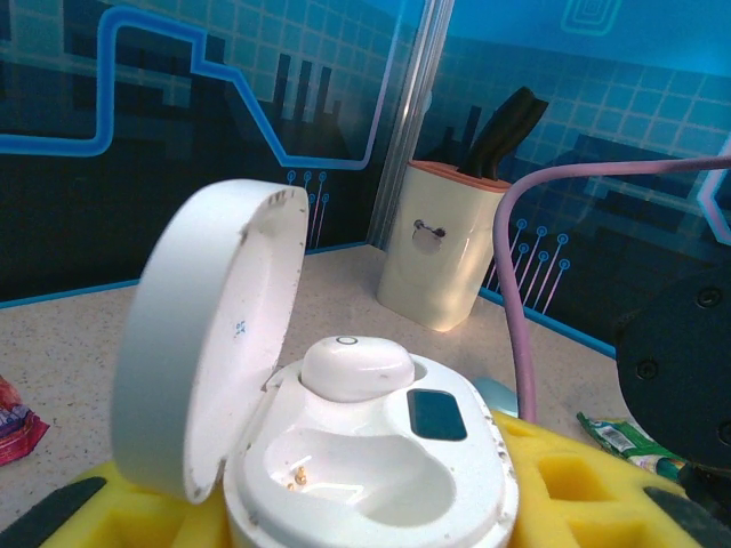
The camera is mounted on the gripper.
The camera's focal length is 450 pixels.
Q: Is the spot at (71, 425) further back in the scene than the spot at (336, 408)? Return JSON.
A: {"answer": true}
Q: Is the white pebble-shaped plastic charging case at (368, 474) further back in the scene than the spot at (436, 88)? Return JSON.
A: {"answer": false}
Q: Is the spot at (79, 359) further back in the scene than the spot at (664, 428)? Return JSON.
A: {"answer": true}
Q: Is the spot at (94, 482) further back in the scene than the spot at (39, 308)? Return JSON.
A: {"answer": false}
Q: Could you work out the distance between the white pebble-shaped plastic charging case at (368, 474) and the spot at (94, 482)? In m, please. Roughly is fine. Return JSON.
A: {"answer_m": 0.04}
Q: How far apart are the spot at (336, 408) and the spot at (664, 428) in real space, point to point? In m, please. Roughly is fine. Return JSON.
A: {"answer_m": 0.11}
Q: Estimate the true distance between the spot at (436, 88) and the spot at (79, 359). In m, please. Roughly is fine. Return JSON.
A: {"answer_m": 0.73}
